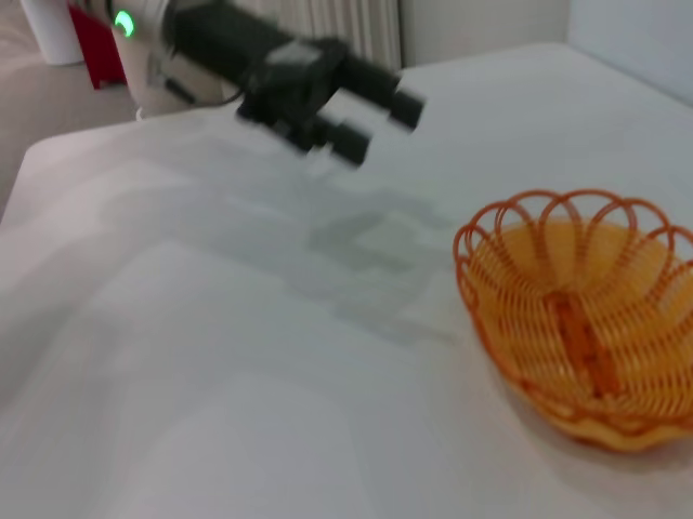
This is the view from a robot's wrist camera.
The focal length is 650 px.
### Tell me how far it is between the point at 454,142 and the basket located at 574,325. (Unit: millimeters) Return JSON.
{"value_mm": 264}

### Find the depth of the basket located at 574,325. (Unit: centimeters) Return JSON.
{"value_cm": 35.9}

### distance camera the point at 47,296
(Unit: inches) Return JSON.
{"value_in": 17.6}

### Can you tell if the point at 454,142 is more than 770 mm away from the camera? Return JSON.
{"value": false}

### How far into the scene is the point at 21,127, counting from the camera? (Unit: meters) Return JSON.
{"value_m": 2.633}

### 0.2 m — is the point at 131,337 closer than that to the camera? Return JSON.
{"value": false}

